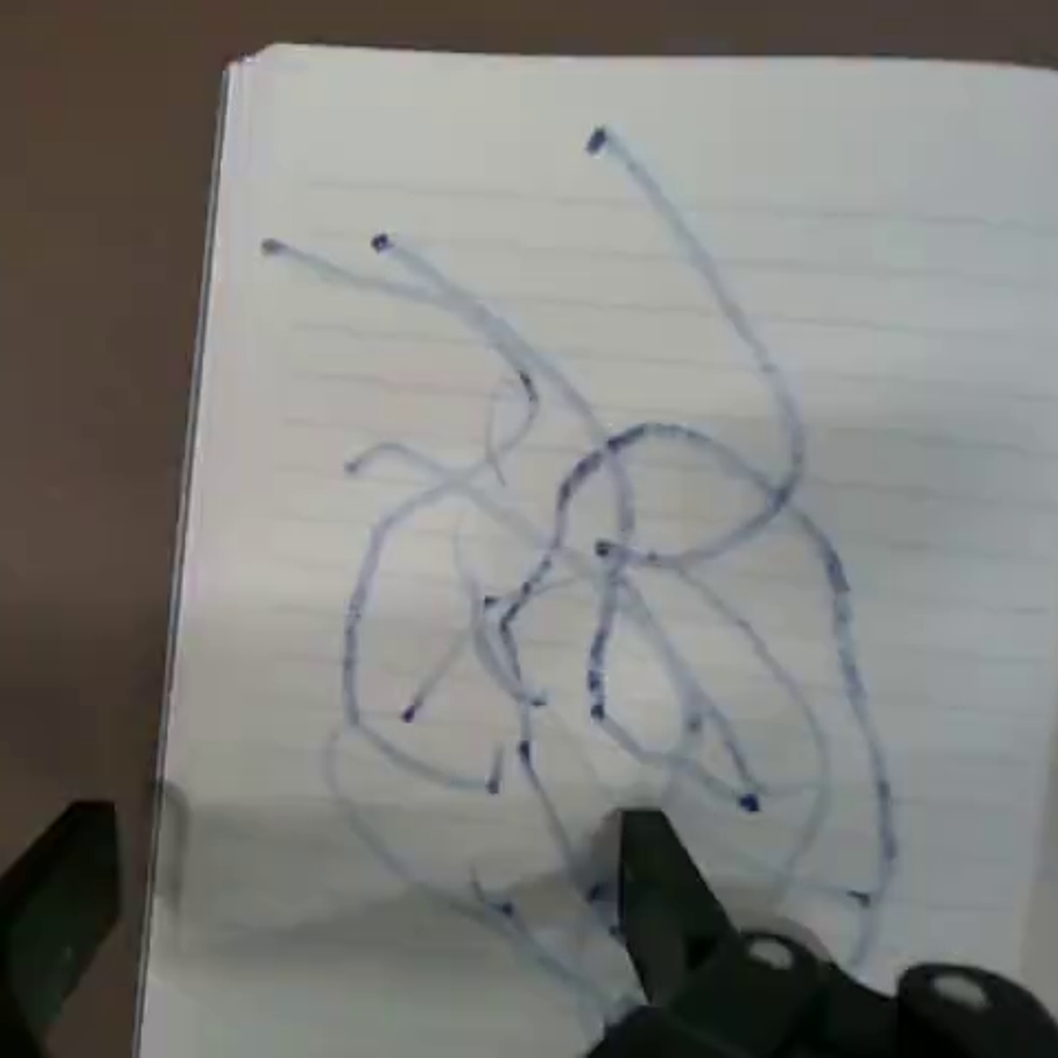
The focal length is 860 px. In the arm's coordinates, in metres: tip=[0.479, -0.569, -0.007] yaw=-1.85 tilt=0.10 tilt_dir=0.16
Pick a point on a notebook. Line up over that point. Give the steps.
Notebook: pixel (646, 408)
Spot straight below the gripper: (373, 818)
Error right in the picture ≈ 0.046 m
Error up in the picture ≈ 0.071 m
Picture right, in the arm's axes = (cos(yaw), sin(yaw)) = (cos(-1.85), sin(-1.85)) = (-0.276, -0.961)
Picture up, in the arm's axes = (-sin(yaw), cos(yaw)) = (0.961, -0.276)
Move = error right × picture right + error up × picture up = 0.046 × (-0.276, -0.961) + 0.071 × (0.961, -0.276) = (0.056, -0.064) m
Target = tip + move = (0.479, -0.569) + (0.056, -0.064) = (0.535, -0.633) m
Length of the move = √(0.056² + (-0.064)²) = 0.085 m
Lined up already (within 0.02 m)? 0.085 ≥ 0.02, so no
